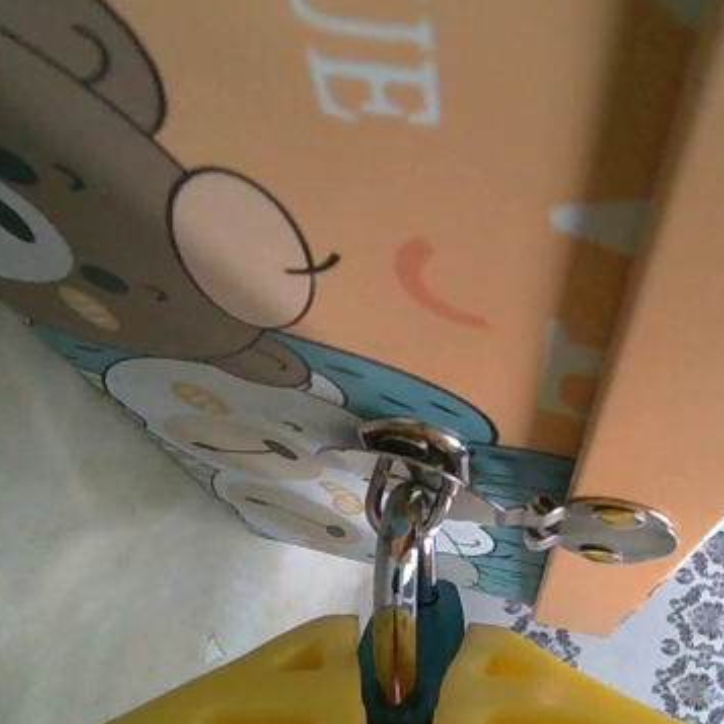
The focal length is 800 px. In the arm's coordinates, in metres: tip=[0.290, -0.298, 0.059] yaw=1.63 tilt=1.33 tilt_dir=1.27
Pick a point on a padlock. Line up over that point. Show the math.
Padlock: pixel (400, 597)
Spot straight below the gripper: (68, 583)
Gap right in the picture ≈ 0.000 m
Gap up in the picture ≈ 0.017 m
Picture right, in the arm's axes = (cos(yaw), sin(yaw)) = (cos(1.63), sin(1.63)) = (-0.059, 0.998)
Picture up, in the arm's axes = (-sin(yaw), cos(yaw)) = (-0.998, -0.059)
Move = gap right × picture right + gap up × picture up = 0.000 × (-0.059, 0.998) + 0.017 × (-0.998, -0.059) = (-0.017, -0.001) m
Goal = tip + move = (0.290, -0.298) + (-0.017, -0.001) = (0.273, -0.299) m
Length of the move = √((-0.017)² + (-0.001)²) = 0.017 m
Lined up already (within 0.02 m)? 0.017 < 0.02, so yes
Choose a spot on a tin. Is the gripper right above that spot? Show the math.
Tin: pixel (428, 130)
Spot straight below the gripper: (68, 583)
Gap right in the picture ≈ 0.000 m
Gap up in the picture ≈ 0.069 m
Picture right, in the arm's axes = (cos(yaw), sin(yaw)) = (cos(1.63), sin(1.63)) = (-0.059, 0.998)
Picture up, in the arm's axes = (-sin(yaw), cos(yaw)) = (-0.998, -0.059)
Move = gap right × picture right + gap up × picture up = 0.000 × (-0.059, 0.998) + 0.069 × (-0.998, -0.059) = (-0.069, -0.004) m
Goal = tip + move = (0.290, -0.298) + (-0.069, -0.004) = (0.221, -0.302) m
Length of the move = √((-0.069)² + (-0.004)²) = 0.069 m
Lined up (within 0.02 m)? 0.069 ≥ 0.02, so no
